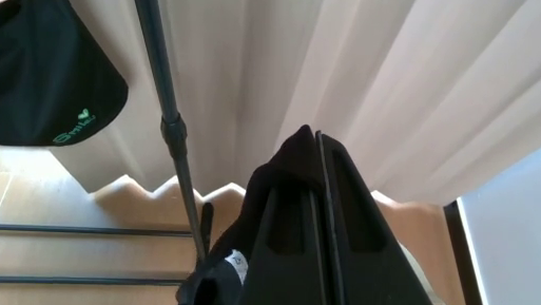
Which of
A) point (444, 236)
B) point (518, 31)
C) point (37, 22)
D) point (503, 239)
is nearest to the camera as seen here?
point (37, 22)

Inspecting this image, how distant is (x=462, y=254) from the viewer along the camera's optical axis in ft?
4.28

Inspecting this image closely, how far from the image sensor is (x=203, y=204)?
4.307 ft

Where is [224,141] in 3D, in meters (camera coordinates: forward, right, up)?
(1.065, -0.142, 0.031)

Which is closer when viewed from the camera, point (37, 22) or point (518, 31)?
point (37, 22)

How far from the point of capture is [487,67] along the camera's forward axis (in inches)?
27.43

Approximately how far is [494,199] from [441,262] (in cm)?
33.9

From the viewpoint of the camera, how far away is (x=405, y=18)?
1.921ft

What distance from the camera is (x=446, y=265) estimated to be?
4.363ft

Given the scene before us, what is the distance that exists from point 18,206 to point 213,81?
929mm

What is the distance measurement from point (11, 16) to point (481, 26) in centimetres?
75.3

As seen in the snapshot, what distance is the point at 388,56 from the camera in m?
0.67

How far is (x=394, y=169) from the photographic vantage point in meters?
1.13

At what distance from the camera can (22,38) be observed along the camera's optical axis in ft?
1.63

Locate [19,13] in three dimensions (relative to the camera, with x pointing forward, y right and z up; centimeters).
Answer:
(48.1, -34.2, 19.0)

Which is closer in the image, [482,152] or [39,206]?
[482,152]

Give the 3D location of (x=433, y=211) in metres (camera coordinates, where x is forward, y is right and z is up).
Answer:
(1.451, 0.716, -0.259)

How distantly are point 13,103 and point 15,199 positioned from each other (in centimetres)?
89.0

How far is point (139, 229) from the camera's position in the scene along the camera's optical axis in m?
1.24

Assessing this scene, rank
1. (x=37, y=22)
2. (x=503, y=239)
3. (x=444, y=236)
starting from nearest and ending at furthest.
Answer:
1. (x=37, y=22)
2. (x=503, y=239)
3. (x=444, y=236)

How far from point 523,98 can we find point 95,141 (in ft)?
3.78

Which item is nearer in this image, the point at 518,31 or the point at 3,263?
the point at 518,31

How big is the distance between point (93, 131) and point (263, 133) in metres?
0.43
